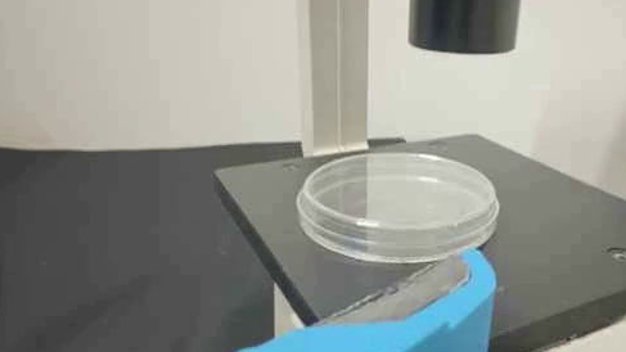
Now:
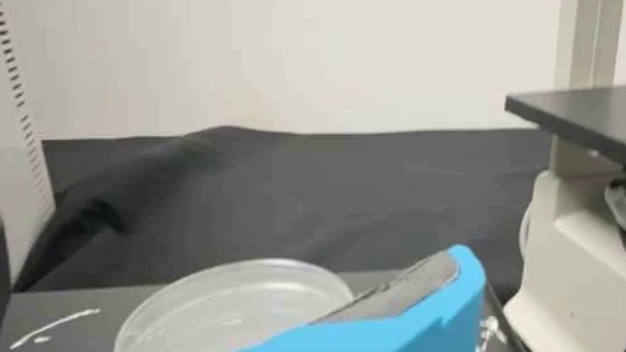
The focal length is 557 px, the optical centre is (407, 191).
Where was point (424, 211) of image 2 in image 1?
[197, 261]
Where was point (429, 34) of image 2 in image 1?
[225, 37]
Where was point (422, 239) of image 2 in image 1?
[181, 305]
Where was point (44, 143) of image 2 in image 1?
out of view
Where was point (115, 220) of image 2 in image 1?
out of view
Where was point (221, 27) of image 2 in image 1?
out of view
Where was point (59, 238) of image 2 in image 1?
out of view
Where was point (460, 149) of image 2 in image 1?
hidden
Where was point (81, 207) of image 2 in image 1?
out of view
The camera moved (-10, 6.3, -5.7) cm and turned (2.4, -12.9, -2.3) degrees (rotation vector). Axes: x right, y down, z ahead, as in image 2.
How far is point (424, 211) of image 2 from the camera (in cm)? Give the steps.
Match in image 1: (197, 261)
Lens distortion: small
With the camera's turn undone = (197, 261) rotated by (-2.4, 12.9, 2.3) degrees = (327, 275)
Parallax in x = 327 - 424 = -97 px
Pixels from centre = 327 - 407 = -80 px
Depth = (focal length × move right - pixels from centre × move ahead) / parallax = (557 × (-10) - (-80) × (-5.7)) / (-97) = (-5570 - 456) / (-97) = -6026 / (-97) = 62.1 cm
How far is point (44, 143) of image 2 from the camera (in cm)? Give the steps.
Match in image 1: out of view, so can't triangulate
Depth ≈ 94.1 cm
